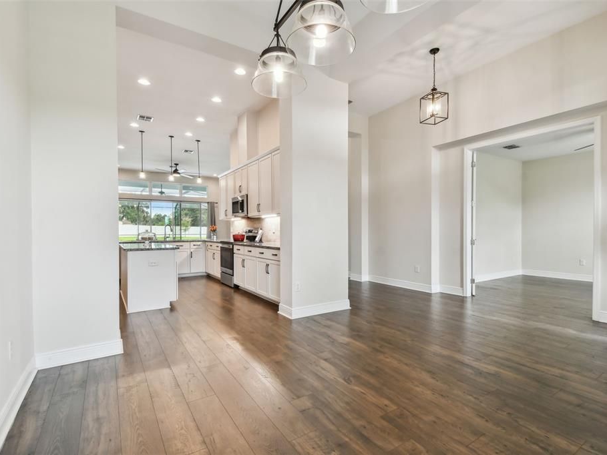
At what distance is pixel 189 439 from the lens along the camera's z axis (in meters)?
1.57

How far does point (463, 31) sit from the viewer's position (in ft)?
11.7

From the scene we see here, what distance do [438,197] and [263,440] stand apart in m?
4.77

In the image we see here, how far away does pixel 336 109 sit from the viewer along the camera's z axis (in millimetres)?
4146

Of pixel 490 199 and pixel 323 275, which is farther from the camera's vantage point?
pixel 490 199

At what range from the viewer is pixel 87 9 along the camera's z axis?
258 centimetres

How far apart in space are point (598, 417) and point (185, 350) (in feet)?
9.81

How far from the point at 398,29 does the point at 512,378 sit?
3298 millimetres

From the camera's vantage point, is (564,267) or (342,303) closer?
(342,303)

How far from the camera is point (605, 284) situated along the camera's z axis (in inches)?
138

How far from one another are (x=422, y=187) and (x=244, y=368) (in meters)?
4.30

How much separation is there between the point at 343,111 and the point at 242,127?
2638mm

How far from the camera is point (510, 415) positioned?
1787 millimetres

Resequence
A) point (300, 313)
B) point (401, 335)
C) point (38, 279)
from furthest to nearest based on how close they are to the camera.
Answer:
1. point (300, 313)
2. point (401, 335)
3. point (38, 279)

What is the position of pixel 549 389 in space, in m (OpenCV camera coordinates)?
(1.69, 1.11, 2.08)

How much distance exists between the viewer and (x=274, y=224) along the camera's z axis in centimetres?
567

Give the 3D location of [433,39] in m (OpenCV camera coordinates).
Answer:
(1.60, -2.32, 3.73)

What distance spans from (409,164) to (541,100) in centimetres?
210

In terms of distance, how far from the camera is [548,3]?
315 cm

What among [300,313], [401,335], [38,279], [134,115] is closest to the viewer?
[38,279]

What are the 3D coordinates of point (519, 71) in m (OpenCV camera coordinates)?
(2.84, -2.06, 3.98)

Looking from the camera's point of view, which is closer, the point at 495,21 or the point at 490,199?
the point at 495,21

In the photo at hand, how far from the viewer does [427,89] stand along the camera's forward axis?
16.7 ft
